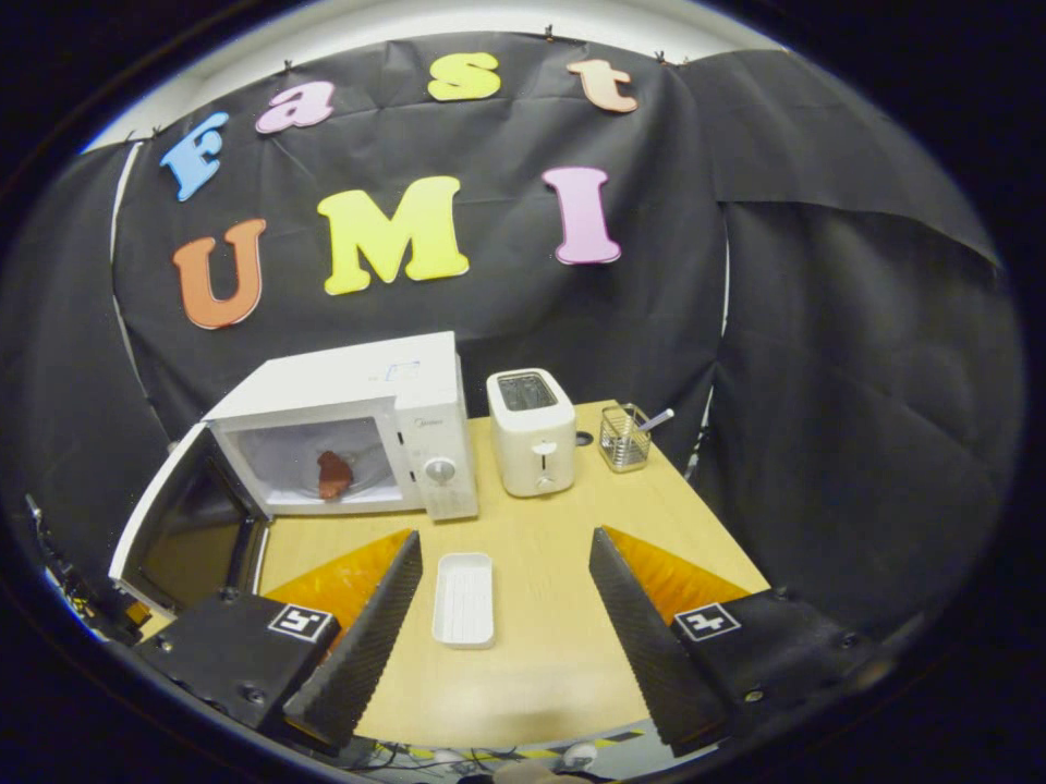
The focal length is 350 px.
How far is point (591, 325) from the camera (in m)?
0.86
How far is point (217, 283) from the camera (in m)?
0.66
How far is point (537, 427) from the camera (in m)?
0.51
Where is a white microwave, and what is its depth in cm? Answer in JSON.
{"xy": [403, 397], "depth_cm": 42.4}
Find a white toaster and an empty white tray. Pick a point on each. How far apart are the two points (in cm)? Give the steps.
White toaster: at (532, 430), depth ≈ 50.4 cm
Empty white tray: at (464, 599), depth ≈ 37.4 cm
Gap across the image ≈ 25.5 cm
Depth gap = 50.4 - 37.4 = 13.0 cm
Distance = √(gap across the image² + depth gap²) = √(25.5² + 13.0²) = 28.6 cm
